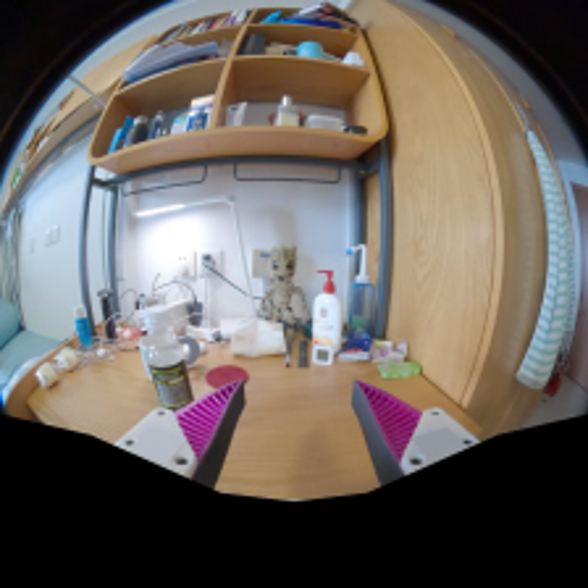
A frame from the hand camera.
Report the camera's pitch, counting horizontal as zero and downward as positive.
Approximately 12°
